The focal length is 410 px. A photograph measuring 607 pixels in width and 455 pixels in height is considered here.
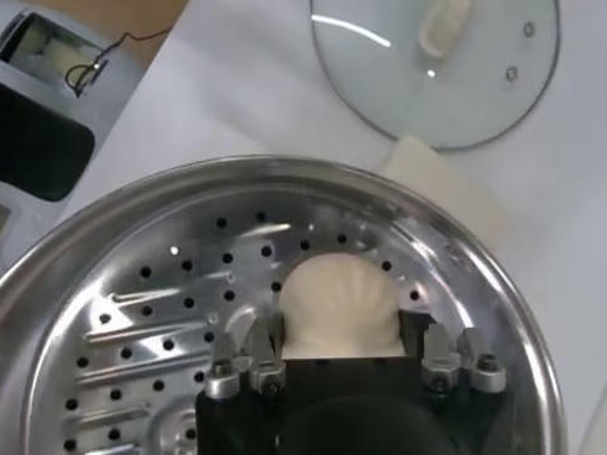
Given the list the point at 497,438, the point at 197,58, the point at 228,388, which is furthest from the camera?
the point at 197,58

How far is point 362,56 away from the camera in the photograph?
1.368 ft

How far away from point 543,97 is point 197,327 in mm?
429

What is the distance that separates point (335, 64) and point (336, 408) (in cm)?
36.2

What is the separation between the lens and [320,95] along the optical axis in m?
0.417

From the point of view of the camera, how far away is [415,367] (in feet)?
0.524

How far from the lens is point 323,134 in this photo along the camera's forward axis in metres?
0.417

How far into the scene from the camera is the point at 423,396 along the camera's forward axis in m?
0.143

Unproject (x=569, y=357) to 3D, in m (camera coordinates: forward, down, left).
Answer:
(0.426, 0.145, -0.295)

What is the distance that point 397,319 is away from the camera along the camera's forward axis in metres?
0.227

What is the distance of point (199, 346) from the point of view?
25.6 cm

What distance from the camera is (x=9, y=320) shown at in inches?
7.94

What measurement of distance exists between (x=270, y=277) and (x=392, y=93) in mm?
259

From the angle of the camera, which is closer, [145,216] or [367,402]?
[367,402]

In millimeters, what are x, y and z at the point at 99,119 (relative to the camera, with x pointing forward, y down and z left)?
(921, -235, 443)

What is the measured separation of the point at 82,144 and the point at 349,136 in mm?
697

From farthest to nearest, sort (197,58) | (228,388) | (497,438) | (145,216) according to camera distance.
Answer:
(197,58)
(145,216)
(228,388)
(497,438)

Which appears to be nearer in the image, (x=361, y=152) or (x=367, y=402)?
(x=367, y=402)

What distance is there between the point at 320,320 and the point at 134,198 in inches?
4.54

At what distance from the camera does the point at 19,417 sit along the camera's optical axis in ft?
0.767

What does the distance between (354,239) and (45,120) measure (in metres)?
0.786

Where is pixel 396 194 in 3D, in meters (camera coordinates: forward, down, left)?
(0.201, -0.016, -0.046)

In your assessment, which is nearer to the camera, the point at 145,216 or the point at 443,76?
the point at 145,216
